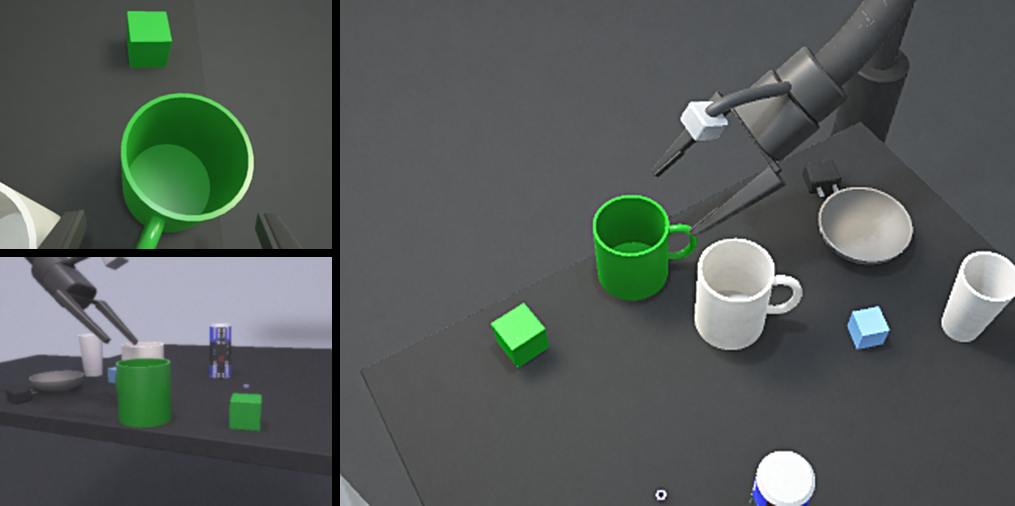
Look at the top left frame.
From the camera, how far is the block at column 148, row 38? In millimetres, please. around 278 mm
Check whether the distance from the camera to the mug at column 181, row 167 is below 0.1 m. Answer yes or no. no
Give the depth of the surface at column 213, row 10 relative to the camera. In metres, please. around 1.495 m
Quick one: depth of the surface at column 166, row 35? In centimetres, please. around 28.3 cm
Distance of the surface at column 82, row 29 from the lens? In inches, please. around 13.0 in
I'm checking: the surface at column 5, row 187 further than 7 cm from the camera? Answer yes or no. yes
